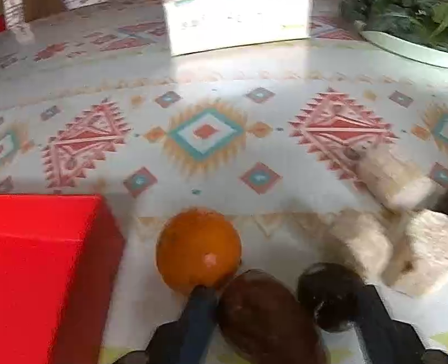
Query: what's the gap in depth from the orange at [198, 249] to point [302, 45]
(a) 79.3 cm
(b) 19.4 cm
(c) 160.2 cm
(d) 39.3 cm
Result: b
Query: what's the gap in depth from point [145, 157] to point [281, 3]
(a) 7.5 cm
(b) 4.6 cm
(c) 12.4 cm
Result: a
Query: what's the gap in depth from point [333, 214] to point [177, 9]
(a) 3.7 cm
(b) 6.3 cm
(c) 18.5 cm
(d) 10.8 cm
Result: d
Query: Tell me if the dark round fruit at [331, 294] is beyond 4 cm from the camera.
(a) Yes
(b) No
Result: a
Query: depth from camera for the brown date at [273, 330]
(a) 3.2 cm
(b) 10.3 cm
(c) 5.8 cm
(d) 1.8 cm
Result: b
